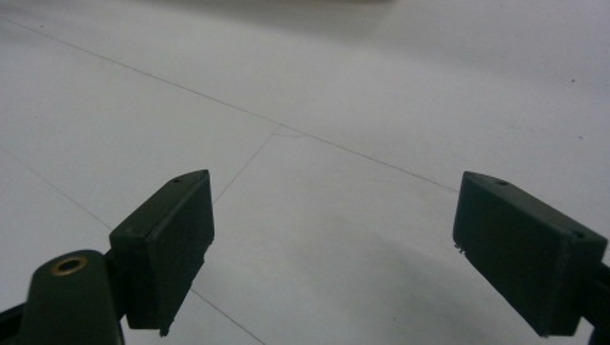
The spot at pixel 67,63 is 0 centimeters above the table.
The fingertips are 3 centimeters off the table.
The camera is 12 centimeters above the table.
